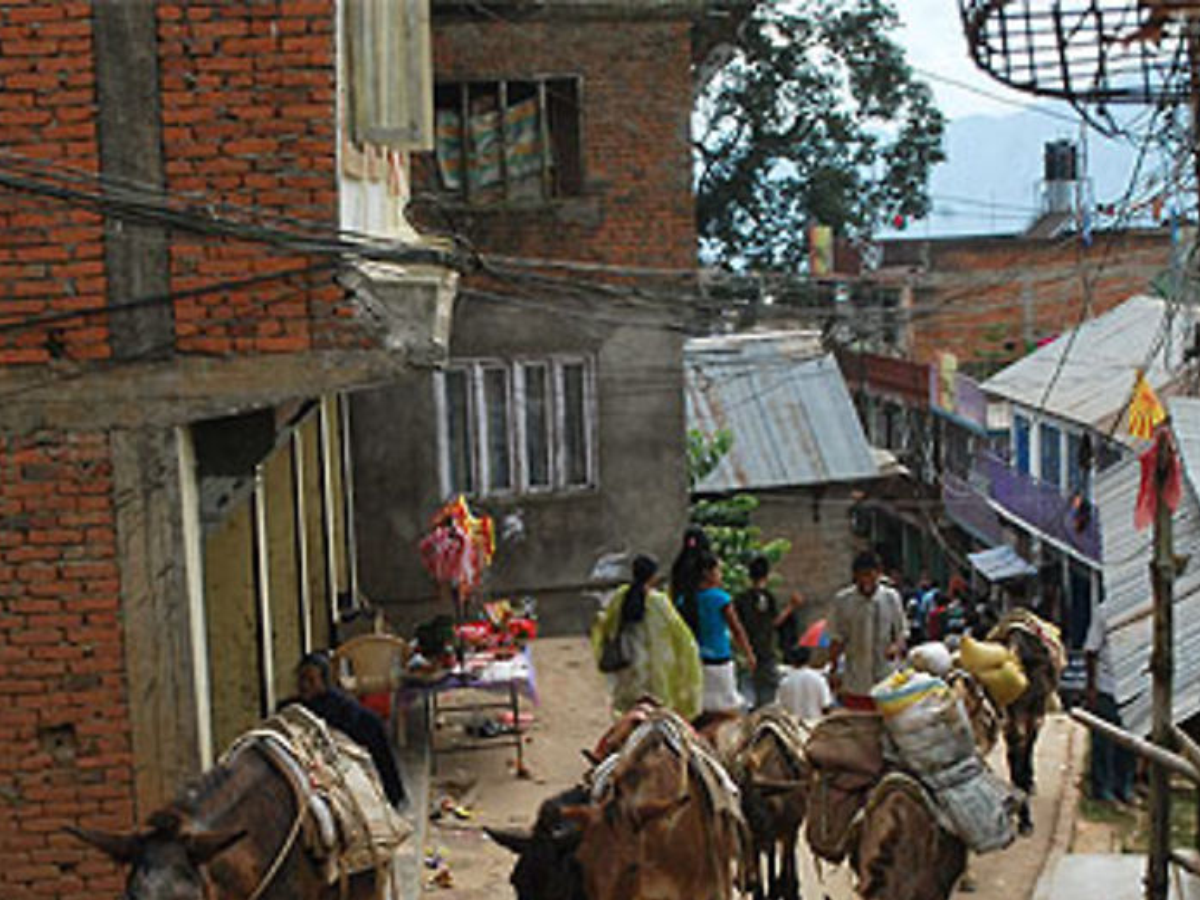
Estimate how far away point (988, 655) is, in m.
12.938
